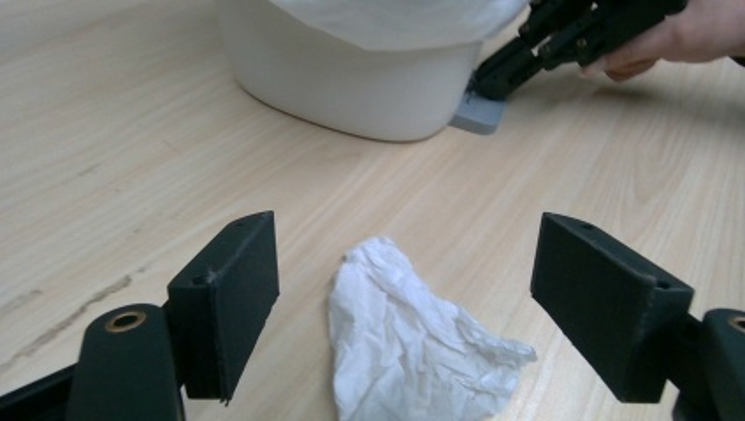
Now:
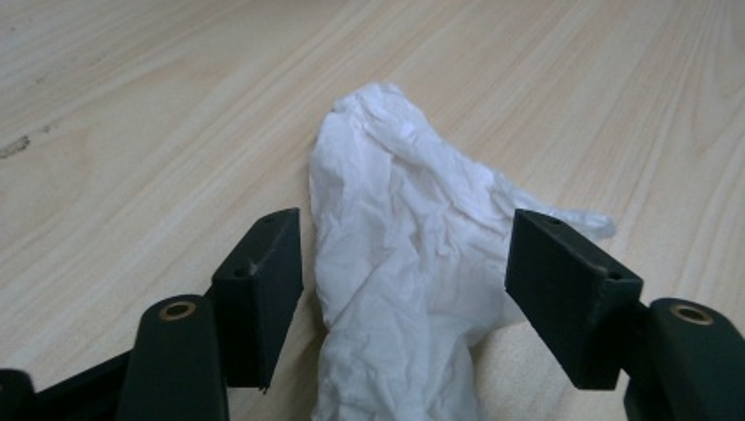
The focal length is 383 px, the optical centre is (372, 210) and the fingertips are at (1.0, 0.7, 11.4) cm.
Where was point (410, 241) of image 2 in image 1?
[399, 361]
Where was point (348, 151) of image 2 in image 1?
[356, 293]
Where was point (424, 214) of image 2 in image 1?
[408, 342]
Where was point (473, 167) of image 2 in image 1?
[443, 304]
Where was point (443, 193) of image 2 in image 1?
[422, 324]
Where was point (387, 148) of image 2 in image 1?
[383, 288]
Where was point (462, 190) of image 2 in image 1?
[436, 322]
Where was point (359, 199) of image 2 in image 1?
[364, 330]
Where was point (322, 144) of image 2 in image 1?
[338, 289]
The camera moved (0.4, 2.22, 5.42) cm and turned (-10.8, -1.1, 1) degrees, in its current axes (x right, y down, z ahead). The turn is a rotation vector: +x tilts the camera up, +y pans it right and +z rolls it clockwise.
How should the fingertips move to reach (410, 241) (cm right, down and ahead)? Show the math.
Same point in image 1: (399, 361)
Lens distortion: small
With the camera's turn undone = (399, 361) rotated by (10.8, 1.1, -1) degrees = (407, 282)
Parallax in y = 282 - 241 = 41 px
Pixels from centre = 282 - 210 = 72 px
Depth = (focal length * move down - pixels from centre * move ahead) / parallax = (383 * 2.22 - 72 * 5.42) / 41 = (850.26 - 390.24) / 41 = 460.02 / 41 = 11.2 cm
Right of the camera = (x - centre x) * depth / focal length = (410 - 372) * 11.2 / 383 = 1.1 cm
Down from the camera = (y - centre y) * depth / focal length = (241 - 210) * 11.2 / 383 = 0.9 cm
From the fingertips = (right, down, depth) - fingertips = (1.1, 0.9, 11.2) - (1.0, 0.7, 11.4) = (0.1, 0.2, -0.2) cm
If I closed now, would that point be between the fingertips? yes
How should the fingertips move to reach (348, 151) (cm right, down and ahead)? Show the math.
Same point in image 1: (356, 293)
Lens distortion: small
With the camera's turn undone = (356, 293) rotated by (10.8, 1.1, -1) degrees = (364, 220)
Parallax in y = 220 - 151 = 69 px
Pixels from centre = 220 - 210 = 10 px
Depth = (focal length * move down - pixels from centre * move ahead) / parallax = (383 * 2.22 - 10 * 5.42) / 69 = (850.26 - 54.2) / 69 = 796.06 / 69 = 11.5 cm
Right of the camera = (x - centre x) * depth / focal length = (348 - 372) * 11.5 / 383 = -0.7 cm
Down from the camera = (y - centre y) * depth / focal length = (151 - 210) * 11.5 / 383 = -1.8 cm
From the fingertips = (right, down, depth) - fingertips = (-0.7, -1.8, 11.5) - (1.0, 0.7, 11.4) = (-1.7, -2.5, 0.1) cm
If I closed now, would that point be between the fingertips? no
